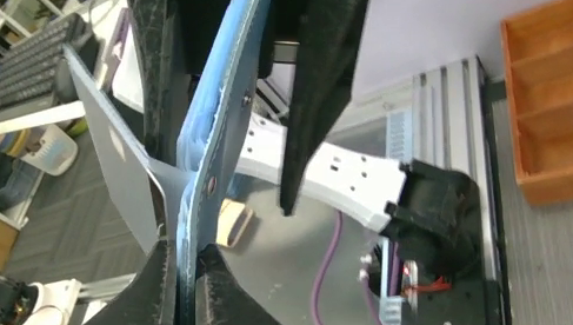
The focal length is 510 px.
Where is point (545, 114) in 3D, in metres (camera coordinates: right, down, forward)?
(0.276, -0.050, 0.612)

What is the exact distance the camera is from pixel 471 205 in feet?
2.089

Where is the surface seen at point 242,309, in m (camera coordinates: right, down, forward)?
(-0.008, 0.027, 0.091)

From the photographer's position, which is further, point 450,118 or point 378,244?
point 450,118

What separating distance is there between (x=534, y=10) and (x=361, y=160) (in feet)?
1.139

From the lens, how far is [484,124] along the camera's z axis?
0.706 metres

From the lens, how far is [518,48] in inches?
27.95

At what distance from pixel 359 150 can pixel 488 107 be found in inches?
7.07

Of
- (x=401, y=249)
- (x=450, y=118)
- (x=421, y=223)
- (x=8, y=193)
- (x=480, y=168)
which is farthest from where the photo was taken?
(x=8, y=193)

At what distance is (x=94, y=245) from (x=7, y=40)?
2.132m

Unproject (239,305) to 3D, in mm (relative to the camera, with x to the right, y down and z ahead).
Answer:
(-9, 26, 92)

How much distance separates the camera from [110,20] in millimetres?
643

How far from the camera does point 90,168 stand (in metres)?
3.296

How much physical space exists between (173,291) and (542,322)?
52.1 centimetres

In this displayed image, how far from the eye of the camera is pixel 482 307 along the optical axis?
55.4 cm

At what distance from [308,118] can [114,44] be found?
0.502m

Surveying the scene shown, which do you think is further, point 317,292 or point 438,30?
point 438,30

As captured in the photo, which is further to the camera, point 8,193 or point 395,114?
point 8,193

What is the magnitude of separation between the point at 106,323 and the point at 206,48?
14.4 centimetres

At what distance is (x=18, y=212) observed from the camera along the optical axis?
3460 millimetres

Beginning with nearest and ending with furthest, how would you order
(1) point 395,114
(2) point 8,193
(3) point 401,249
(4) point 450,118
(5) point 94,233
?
(3) point 401,249 < (4) point 450,118 < (1) point 395,114 < (5) point 94,233 < (2) point 8,193

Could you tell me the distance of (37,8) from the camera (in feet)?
13.032

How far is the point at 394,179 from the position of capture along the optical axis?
0.517 meters
